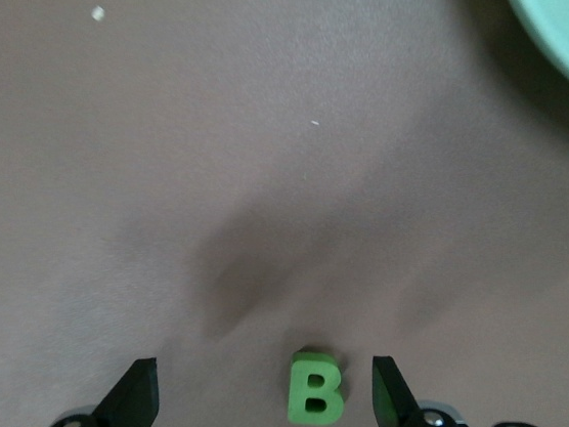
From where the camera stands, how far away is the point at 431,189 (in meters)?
0.170

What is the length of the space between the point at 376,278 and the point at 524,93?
0.324 ft

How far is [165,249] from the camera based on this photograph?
17.6cm

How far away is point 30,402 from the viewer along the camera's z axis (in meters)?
0.187

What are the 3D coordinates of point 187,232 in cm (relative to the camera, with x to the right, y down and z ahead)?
(-4.2, 0.9, 17.4)

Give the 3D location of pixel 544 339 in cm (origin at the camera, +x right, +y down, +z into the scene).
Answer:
(12.0, 5.8, 17.7)

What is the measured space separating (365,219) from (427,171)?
1.30 inches

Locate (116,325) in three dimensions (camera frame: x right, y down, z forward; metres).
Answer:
(-0.077, 0.051, 0.181)

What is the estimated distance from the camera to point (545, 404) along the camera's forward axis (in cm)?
18.1

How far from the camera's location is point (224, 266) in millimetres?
176

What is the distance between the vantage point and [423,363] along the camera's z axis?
0.590 feet

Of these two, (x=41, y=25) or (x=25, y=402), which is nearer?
(x=41, y=25)

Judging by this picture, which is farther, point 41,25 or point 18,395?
point 18,395

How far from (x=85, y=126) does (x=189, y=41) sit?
57 mm

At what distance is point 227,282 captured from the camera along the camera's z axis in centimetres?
17.7

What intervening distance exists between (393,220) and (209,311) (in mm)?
92

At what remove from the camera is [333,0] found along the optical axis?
0.161 metres

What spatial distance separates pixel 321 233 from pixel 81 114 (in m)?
0.115

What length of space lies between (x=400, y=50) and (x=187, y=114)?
0.092 metres

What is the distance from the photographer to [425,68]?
0.535ft

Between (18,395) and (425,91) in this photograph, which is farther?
(18,395)
